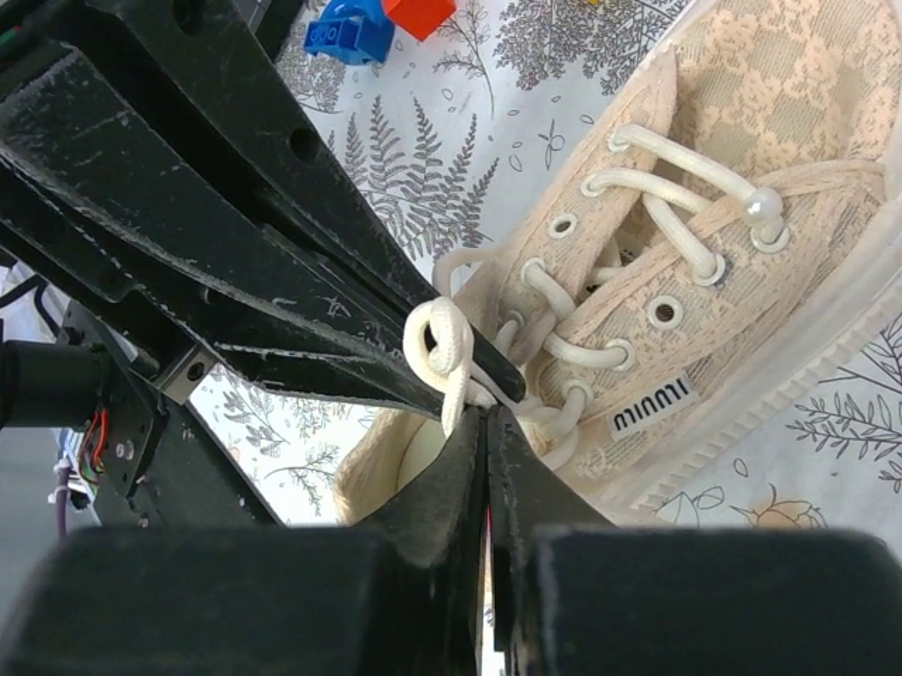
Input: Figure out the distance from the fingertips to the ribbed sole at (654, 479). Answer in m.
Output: about 0.064 meters
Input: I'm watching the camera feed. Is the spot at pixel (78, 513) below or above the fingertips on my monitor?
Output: below
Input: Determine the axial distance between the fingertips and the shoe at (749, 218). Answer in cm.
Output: about 3.4 centimeters
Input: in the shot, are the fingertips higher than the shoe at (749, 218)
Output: no
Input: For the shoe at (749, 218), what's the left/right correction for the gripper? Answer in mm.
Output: right: 62 millimeters
